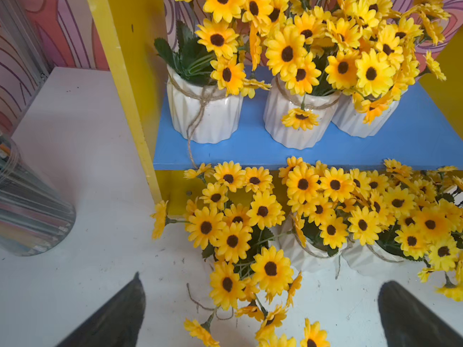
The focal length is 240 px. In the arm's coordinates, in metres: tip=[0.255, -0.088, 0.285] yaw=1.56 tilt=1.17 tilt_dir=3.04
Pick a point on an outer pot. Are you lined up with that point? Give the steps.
Outer pot: at (217, 127)
Where the gripper would land if it went straight down: (214, 346)
Offset right in the image ≈ -0.031 m
Offset up in the image ≈ 0.186 m
Image right, in the arm's axes = (cos(yaw), sin(yaw)) = (cos(1.56), sin(1.56)) = (0.011, 1.000)
Image up, in the arm's axes = (-sin(yaw), cos(yaw)) = (-1.000, 0.011)
Move = offset right × image right + offset up × image up = -0.031 × (0.011, 1.000) + 0.186 × (-1.000, 0.011) = (-0.186, -0.029) m
New position = tip + move = (0.255, -0.088) + (-0.186, -0.029) = (0.069, -0.117) m
Distance to move = √((-0.186)² + (-0.029)²) = 0.188 m
Lined up (within 0.02 m)? 0.188 ≥ 0.02, so no
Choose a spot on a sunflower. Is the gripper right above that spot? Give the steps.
Sunflower: at (271, 268)
Where the gripper would land if it went straight down: (214, 346)
Offset right in the image ≈ 0.038 m
Offset up in the image ≈ 0.047 m
Image right, in the arm's axes = (cos(yaw), sin(yaw)) = (cos(1.56), sin(1.56)) = (0.011, 1.000)
Image up, in the arm's axes = (-sin(yaw), cos(yaw)) = (-1.000, 0.011)
Move = offset right × image right + offset up × image up = 0.038 × (0.011, 1.000) + 0.047 × (-1.000, 0.011) = (-0.047, 0.039) m
New position = tip + move = (0.255, -0.088) + (-0.047, 0.039) = (0.208, -0.049) m
Distance to move = √((-0.047)² + 0.039²) = 0.061 m
Lined up (within 0.02 m)? 0.061 ≥ 0.02, so no
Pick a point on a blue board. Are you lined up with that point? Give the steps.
Blue board: at (418, 139)
Where the gripper would land if it went straight down: (214, 346)
Offset right in the image ≈ 0.284 m
Offset up in the image ≈ 0.245 m
Image right, in the arm's axes = (cos(yaw), sin(yaw)) = (cos(1.56), sin(1.56)) = (0.011, 1.000)
Image up, in the arm's axes = (-sin(yaw), cos(yaw)) = (-1.000, 0.011)
Move = offset right × image right + offset up × image up = 0.284 × (0.011, 1.000) + 0.245 × (-1.000, 0.011) = (-0.242, 0.287) m
New position = tip + move = (0.255, -0.088) + (-0.242, 0.287) = (0.013, 0.199) m
Distance to move = √((-0.242)² + 0.287²) = 0.375 m
Lined up (within 0.02 m)? 0.375 ≥ 0.02, so no
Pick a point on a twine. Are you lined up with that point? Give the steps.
Twine: at (207, 98)
Where the gripper would land if it went straight down: (214, 346)
Offset right in the image ≈ -0.043 m
Offset up in the image ≈ 0.182 m
Image right, in the arm's axes = (cos(yaw), sin(yaw)) = (cos(1.56), sin(1.56)) = (0.011, 1.000)
Image up, in the arm's axes = (-sin(yaw), cos(yaw)) = (-1.000, 0.011)
Move = offset right × image right + offset up × image up = -0.043 × (0.011, 1.000) + 0.182 × (-1.000, 0.011) = (-0.182, -0.041) m
New position = tip + move = (0.255, -0.088) + (-0.182, -0.041) = (0.073, -0.129) m
Distance to move = √((-0.182)² + (-0.041)²) = 0.187 m
Lined up (within 0.02 m)? 0.187 ≥ 0.02, so no
